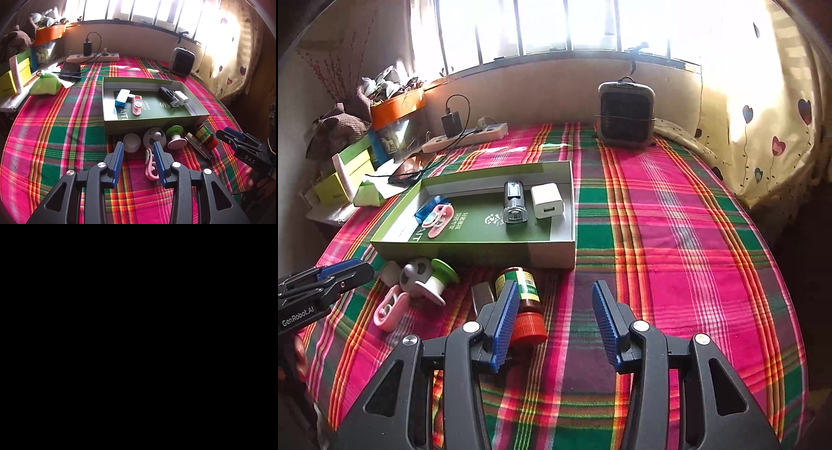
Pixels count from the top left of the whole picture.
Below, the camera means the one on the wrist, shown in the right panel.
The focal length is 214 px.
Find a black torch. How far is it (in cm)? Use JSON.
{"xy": [514, 202], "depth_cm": 23.1}
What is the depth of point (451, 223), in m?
0.251
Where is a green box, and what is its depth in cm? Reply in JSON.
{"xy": [471, 251], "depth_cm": 17.8}
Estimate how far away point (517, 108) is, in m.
0.559
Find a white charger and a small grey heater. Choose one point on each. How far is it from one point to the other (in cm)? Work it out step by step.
White charger: at (546, 206), depth ≈ 23.1 cm
Small grey heater: at (626, 116), depth ≈ 34.3 cm
Difference across the image ≈ 23.9 cm
Depth difference = 34.3 - 23.1 = 11.2 cm
Straight-line distance = √(difference across the image² + depth difference²) = √(23.9² + 11.2²) = 26.4 cm
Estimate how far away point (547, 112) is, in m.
0.553
